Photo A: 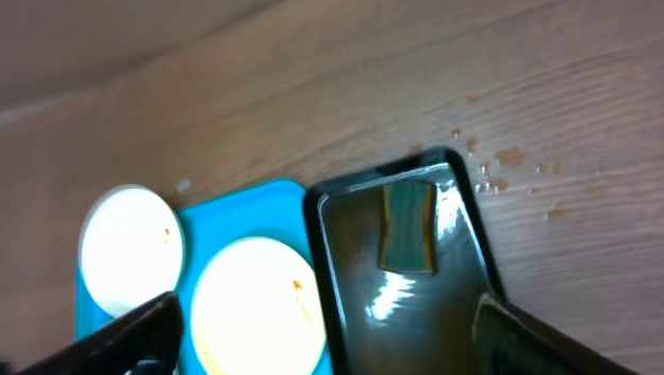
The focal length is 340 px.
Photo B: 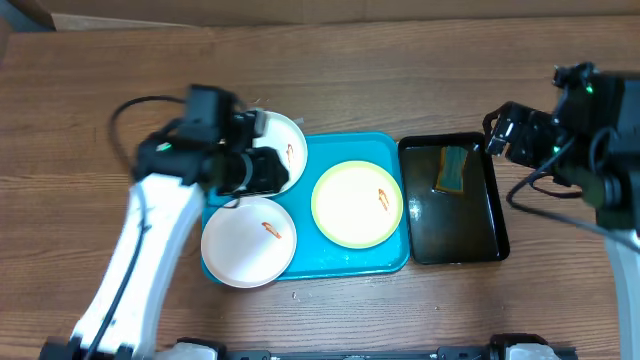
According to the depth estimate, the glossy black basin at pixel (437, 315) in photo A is 36.0 centimeters from the camera.
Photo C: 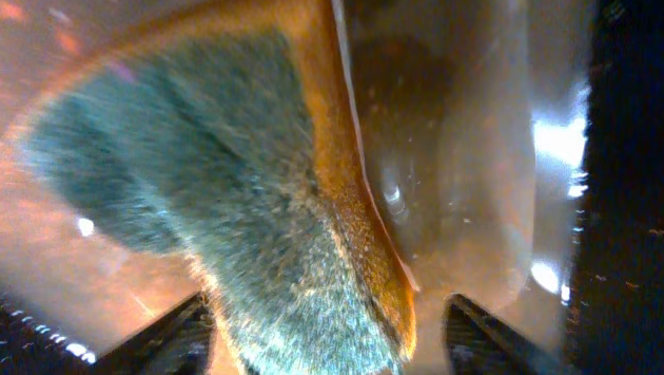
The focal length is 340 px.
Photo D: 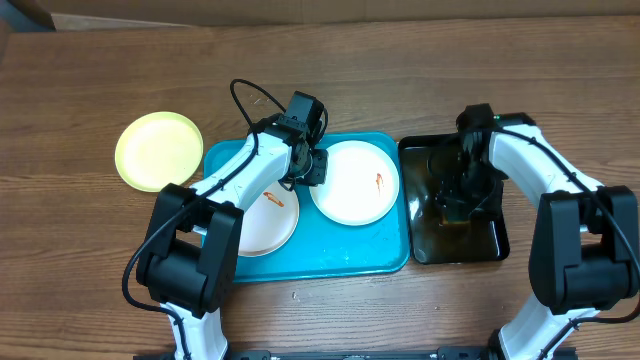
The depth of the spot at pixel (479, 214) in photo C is 9.5 centimeters.
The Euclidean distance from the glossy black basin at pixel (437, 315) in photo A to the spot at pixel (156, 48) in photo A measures 61.1 centimeters.
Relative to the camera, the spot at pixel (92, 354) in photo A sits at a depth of 6.0 centimeters.
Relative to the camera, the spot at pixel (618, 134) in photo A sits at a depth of 34.2 centimeters.
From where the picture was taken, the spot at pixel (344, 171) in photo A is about 43.3 centimeters away.
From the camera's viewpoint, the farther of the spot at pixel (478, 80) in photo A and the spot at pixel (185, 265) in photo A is the spot at pixel (185, 265) in photo A.
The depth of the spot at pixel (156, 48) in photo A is 59.4 centimeters.
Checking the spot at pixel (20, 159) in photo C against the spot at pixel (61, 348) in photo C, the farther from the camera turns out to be the spot at pixel (61, 348) in photo C.
